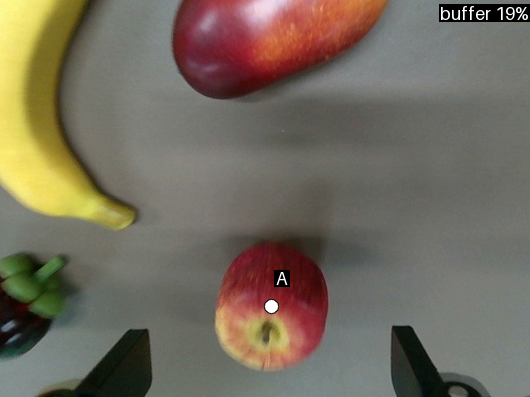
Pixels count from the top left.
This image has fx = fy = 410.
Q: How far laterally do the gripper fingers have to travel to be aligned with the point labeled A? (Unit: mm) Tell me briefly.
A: Probably 5 mm to the left.
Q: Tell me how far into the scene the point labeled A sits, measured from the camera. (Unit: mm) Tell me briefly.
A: That's 232 mm.
